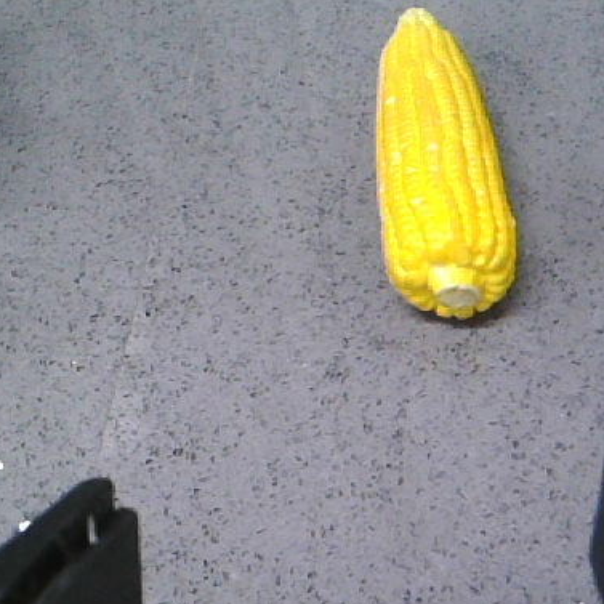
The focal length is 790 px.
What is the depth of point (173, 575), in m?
0.261
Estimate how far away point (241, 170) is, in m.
0.374
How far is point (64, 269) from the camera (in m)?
0.343
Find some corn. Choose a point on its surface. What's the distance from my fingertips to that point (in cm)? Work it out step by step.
Where the fingertips would meet: pixel (366, 529), depth ~ 11.7 cm
Corn: pixel (446, 164), depth ~ 30.2 cm
Forward = object depth - fingertip depth = 30.2 - 11.7 = 18.5 cm
Right of the fingertips ~ 3.5 cm
Down from the fingertips ~ -8.9 cm
Total distance = sqrt(forward**2 + right**2 + down**2) = sqrt(18.5**2 + 3.5**2 + (-8.9)**2) = 20.8 cm
